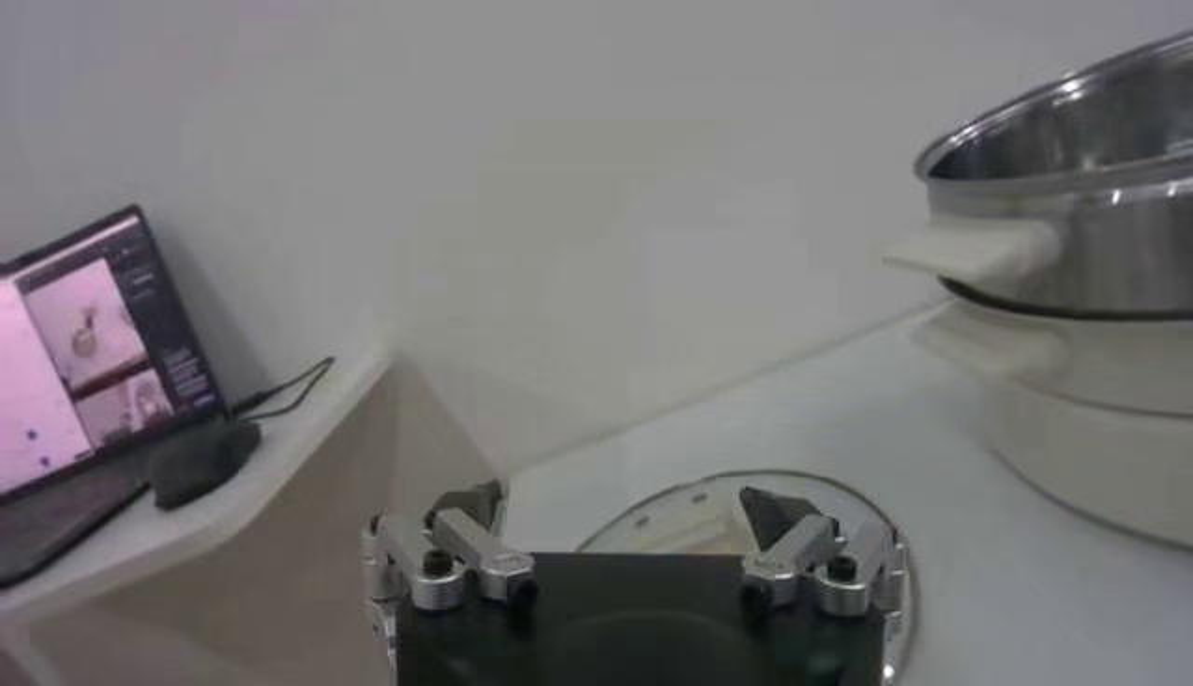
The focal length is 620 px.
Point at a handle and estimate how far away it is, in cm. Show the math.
Location: (975, 250)
Edges: (896, 245), (1058, 254)
Size in pixels = sqrt((1058 - 896)^2 + (254 - 245)^2) = 162 px
Real size ≈ 8.1 cm
Distance from the camera = focal length * real size / size in pixels = 620 * 8.1 / 162 = 31.0 cm
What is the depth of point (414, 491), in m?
0.761
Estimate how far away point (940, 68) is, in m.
0.620
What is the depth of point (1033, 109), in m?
0.428
